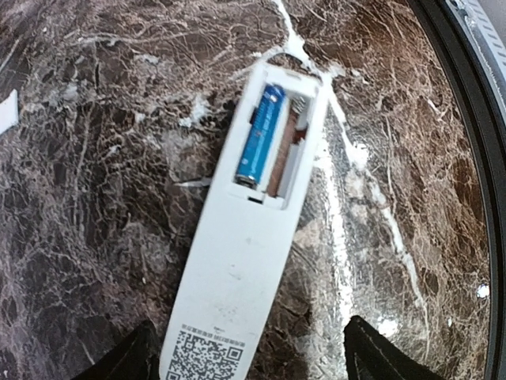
planar end effector move to the blue battery at (251, 164) (cm) = left: 0, then up: 5
forward end effector travel left to the blue battery at (251, 164) (cm) = 4
